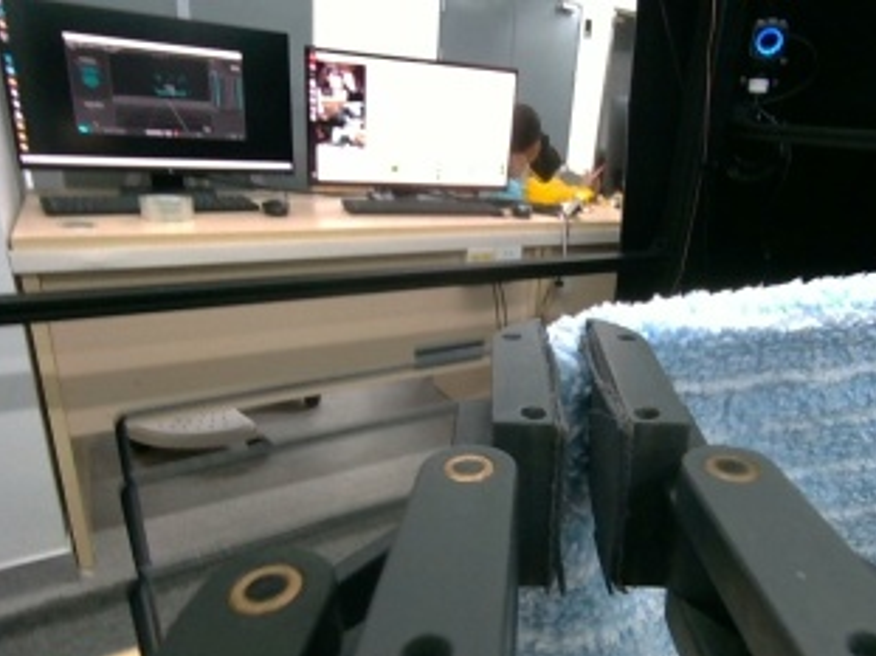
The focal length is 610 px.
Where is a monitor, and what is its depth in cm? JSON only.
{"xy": [407, 116], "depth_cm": 172.2}
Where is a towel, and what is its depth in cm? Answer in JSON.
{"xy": [790, 358], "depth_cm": 13.6}
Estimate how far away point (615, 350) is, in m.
0.097
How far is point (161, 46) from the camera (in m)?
1.427
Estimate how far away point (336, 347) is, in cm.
150.9
